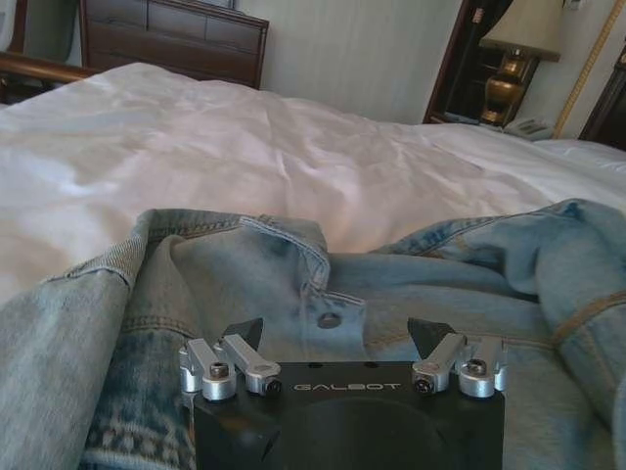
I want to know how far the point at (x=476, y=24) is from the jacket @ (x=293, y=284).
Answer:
12 feet
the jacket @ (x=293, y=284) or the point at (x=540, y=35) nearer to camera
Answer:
the jacket @ (x=293, y=284)
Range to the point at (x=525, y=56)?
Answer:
7 feet
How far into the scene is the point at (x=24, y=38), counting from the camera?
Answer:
7 feet
